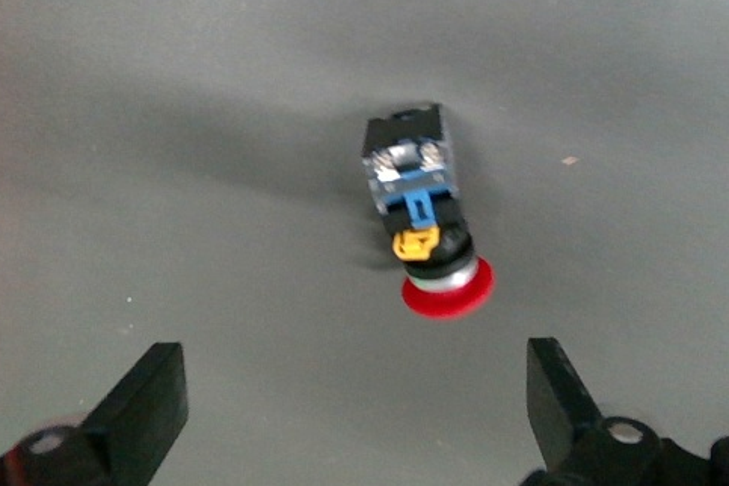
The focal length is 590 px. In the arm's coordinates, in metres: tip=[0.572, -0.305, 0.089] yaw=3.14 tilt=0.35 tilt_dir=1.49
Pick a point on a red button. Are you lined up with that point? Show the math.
Red button: pixel (421, 221)
Spot straight below the gripper: (375, 214)
Error right in the image: about 0.019 m
Error up in the image: about 0.020 m
Image right, in the arm's axes = (cos(yaw), sin(yaw)) = (cos(3.14), sin(3.14)) = (-1.000, 0.002)
Image up, in the arm's axes = (-sin(yaw), cos(yaw)) = (-0.002, -1.000)
Move = error right * image right + error up * image up = 0.019 * (-1.000, 0.002) + 0.020 * (-0.002, -1.000) = (-0.019, -0.020) m
Target = tip + move = (0.572, -0.305) + (-0.019, -0.020) = (0.553, -0.325) m
Length of the move = sqrt((-0.019)^2 + (-0.020)^2) = 0.028 m
Lined up (within 0.02 m)? 0.028 >= 0.02, so no
